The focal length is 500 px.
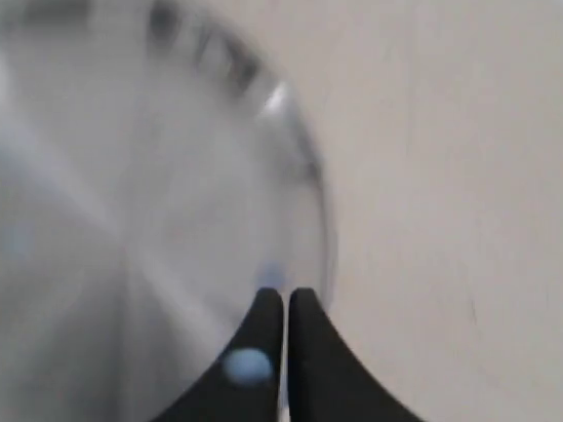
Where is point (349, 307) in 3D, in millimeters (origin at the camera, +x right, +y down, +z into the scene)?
(36, 51, 267)

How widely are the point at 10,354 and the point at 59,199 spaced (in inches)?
2.66

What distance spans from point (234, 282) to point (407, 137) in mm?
134

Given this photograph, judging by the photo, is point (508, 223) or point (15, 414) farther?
point (508, 223)

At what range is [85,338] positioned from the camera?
229mm

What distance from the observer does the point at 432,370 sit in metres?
0.27

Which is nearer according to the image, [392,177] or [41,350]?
[41,350]

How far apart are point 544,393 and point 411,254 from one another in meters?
0.11

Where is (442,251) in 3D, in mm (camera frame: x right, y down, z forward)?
(93, 23, 290)

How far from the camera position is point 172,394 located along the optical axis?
23.4 centimetres

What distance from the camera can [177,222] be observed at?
246 mm

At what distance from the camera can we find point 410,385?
267mm

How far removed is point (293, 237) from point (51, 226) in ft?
0.37

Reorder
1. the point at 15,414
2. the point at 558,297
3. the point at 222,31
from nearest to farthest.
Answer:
the point at 15,414 < the point at 222,31 < the point at 558,297

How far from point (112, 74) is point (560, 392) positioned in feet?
0.96

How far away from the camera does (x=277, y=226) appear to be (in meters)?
0.26

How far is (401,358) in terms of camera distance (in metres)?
0.27

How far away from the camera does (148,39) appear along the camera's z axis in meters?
0.24

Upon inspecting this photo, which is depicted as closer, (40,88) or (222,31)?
(40,88)

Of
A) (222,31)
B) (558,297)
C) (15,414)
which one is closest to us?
(15,414)

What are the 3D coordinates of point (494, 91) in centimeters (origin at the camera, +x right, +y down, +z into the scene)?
(13.8, -7.7, 32.3)

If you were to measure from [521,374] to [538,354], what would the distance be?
17 millimetres

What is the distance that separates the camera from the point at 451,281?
28.7 centimetres
